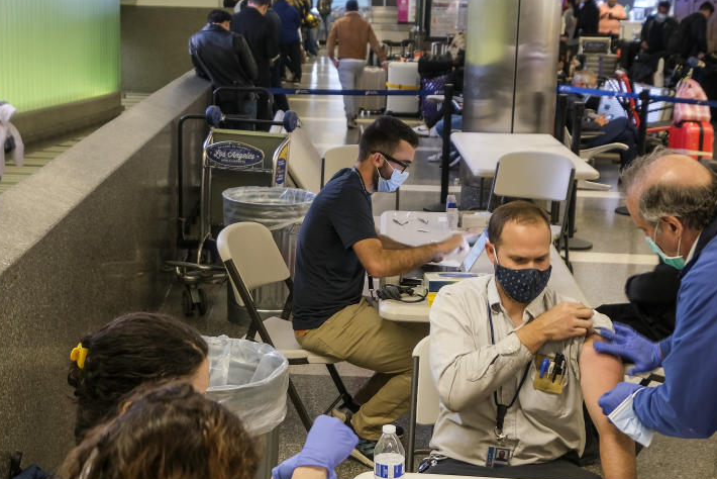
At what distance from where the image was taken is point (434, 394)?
10.8ft

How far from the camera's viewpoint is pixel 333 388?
5.12m

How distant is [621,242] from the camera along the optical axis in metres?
8.25

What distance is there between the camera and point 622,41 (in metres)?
19.5

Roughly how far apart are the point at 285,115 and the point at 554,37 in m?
2.81

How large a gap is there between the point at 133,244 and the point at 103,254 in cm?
87

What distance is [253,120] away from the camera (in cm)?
678

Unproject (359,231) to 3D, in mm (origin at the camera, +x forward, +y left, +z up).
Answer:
(4313, -2, 31)

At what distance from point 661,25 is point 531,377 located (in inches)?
628

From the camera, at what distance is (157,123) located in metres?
6.30

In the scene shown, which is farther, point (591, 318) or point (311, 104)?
point (311, 104)

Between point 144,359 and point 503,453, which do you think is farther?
point 503,453

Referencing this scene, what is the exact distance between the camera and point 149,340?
2077 millimetres

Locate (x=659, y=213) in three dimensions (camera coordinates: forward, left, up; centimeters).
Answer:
(246, -70, 6)

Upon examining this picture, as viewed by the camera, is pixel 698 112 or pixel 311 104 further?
pixel 311 104

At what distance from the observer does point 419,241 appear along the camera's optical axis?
4992 millimetres

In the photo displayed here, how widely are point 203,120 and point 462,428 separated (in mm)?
5432

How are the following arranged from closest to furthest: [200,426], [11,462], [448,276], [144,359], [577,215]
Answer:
[200,426]
[144,359]
[11,462]
[448,276]
[577,215]

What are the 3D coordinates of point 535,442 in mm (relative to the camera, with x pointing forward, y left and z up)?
(3075, -516, -589)

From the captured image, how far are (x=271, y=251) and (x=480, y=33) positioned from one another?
4879 millimetres

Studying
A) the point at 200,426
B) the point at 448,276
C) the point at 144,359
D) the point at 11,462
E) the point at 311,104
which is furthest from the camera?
the point at 311,104

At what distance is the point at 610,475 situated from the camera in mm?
2860

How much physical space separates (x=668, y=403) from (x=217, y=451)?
1360mm
